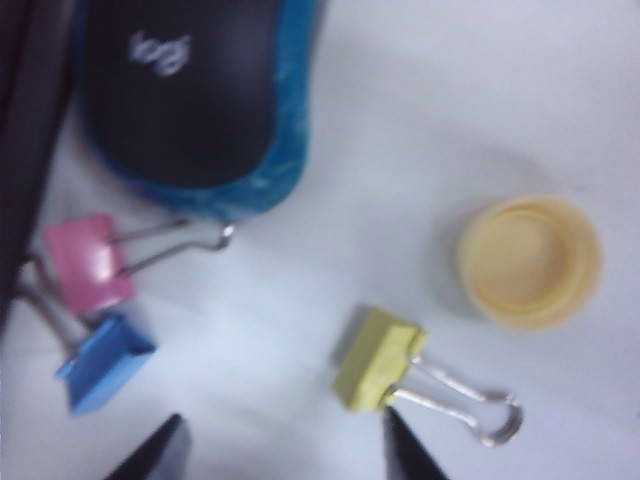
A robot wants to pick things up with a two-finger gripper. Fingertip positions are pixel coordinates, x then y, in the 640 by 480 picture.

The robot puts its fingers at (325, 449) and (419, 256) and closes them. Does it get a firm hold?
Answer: Yes

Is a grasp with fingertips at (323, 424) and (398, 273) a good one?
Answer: Yes

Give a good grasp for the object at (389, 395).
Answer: [[335, 459], [422, 253]]

